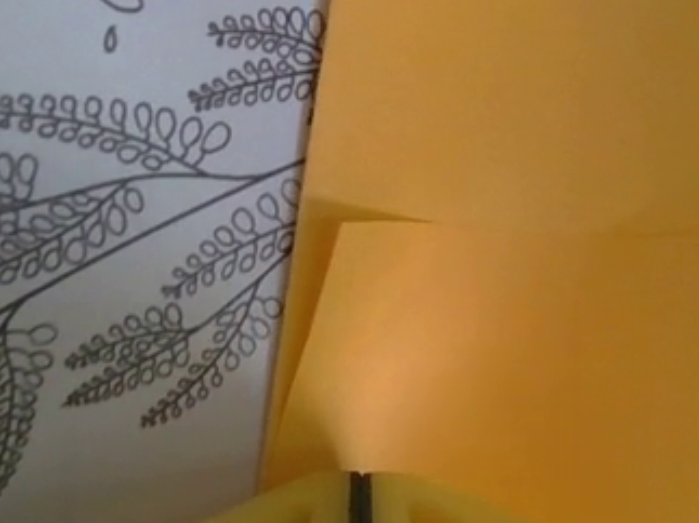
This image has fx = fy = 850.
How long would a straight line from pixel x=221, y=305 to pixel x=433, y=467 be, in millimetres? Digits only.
35
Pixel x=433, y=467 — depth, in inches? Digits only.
4.0
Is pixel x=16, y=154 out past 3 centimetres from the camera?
Yes
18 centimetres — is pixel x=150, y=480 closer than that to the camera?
Yes
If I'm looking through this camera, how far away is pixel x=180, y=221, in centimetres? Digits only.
8.1
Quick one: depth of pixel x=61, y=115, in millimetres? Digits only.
73
